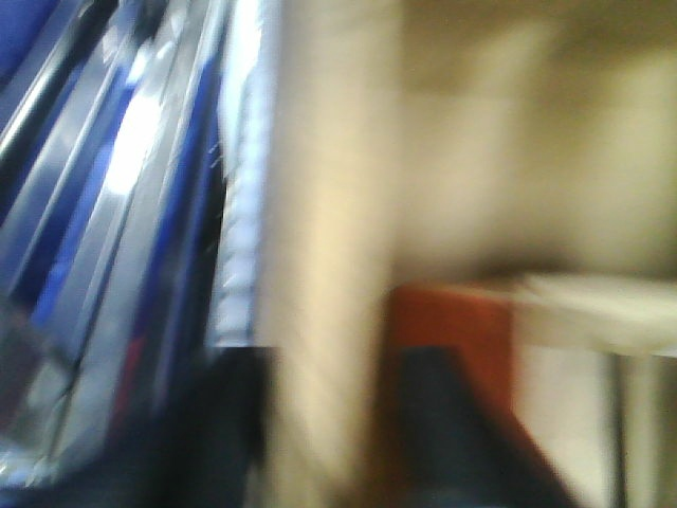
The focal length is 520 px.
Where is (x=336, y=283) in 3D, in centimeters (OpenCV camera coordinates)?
(0.4, 2.0, 19.9)

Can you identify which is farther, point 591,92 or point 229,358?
point 591,92

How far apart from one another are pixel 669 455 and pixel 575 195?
5.52 inches

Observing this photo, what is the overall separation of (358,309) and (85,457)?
0.178m

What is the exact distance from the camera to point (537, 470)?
2.70 inches

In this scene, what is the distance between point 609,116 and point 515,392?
0.182m

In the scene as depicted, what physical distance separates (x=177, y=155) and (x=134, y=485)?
37.2 centimetres

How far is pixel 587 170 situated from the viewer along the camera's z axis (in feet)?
0.999

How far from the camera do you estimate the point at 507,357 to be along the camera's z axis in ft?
0.683

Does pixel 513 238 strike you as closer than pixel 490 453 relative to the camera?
No

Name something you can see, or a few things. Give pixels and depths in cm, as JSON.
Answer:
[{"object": "pale box wall", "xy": [329, 212], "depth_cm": 19.5}]

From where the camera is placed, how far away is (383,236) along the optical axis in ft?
0.936

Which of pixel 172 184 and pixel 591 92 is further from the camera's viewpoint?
pixel 172 184

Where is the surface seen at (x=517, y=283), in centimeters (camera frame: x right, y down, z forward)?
(10.6, 2.9, 29.0)

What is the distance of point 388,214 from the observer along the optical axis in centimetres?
28.8

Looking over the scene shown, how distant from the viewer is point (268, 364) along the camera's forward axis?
10.6 cm

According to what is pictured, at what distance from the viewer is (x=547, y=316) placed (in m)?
0.218

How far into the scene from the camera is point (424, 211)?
0.289 m
